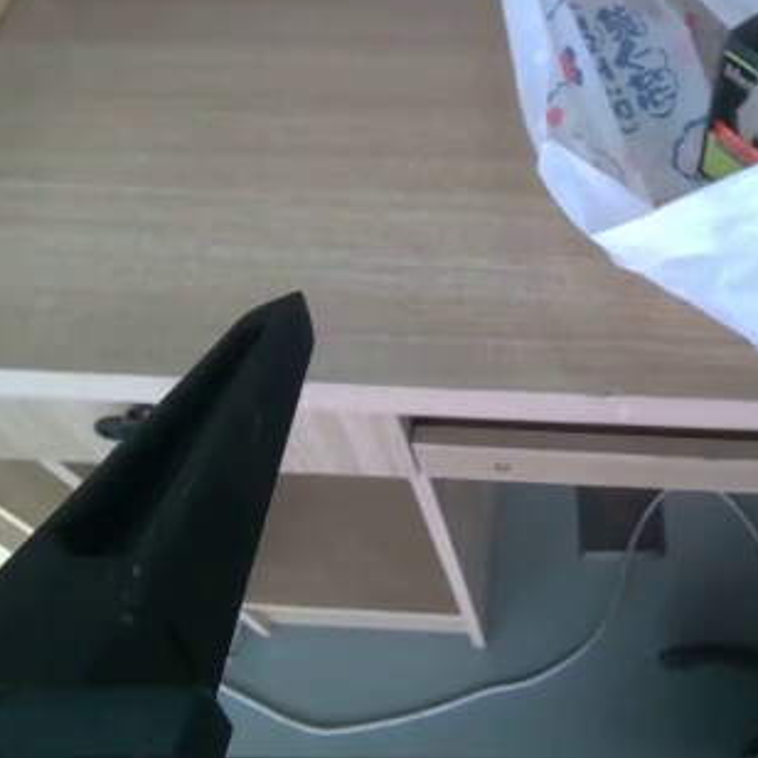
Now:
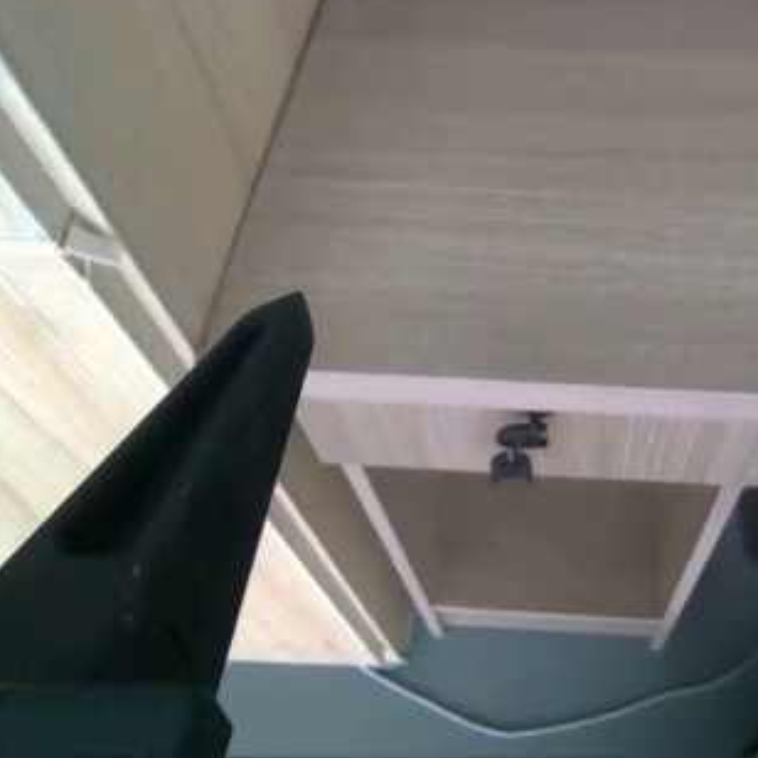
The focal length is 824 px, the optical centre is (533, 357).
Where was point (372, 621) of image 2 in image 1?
hidden
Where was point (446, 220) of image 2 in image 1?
[62, 216]
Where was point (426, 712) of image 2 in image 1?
[249, 710]
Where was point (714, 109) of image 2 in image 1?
[364, 104]
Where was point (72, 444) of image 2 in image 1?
out of view
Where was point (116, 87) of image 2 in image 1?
out of view
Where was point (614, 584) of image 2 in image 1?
[428, 580]
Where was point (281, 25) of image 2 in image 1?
out of view
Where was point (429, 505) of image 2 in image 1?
hidden
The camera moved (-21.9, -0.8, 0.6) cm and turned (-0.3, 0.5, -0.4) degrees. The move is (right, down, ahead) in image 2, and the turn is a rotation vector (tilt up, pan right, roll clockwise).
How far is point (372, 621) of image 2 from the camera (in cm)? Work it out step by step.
Match in image 1: hidden, so can't triangulate
Estimated depth ≈ 81.9 cm
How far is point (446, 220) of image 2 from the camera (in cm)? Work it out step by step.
Match in image 1: (62, 216)
Lens distortion: small
Without the rotation = (62, 216) rotated by (0.3, -0.5, 0.4) degrees = (53, 208)
Shift in x = 53 − 446 = -393 px
Pixels from centre = 53 − 533 = -480 px
Depth = (focal length × move right − pixels from centre × move ahead) ÷ shift = (824 × (-21.9) − (-480) × 0.6) ÷ (-393) = (-18045.6 − (-288)) ÷ (-393) = -17757.6 ÷ (-393) = 45.2 cm
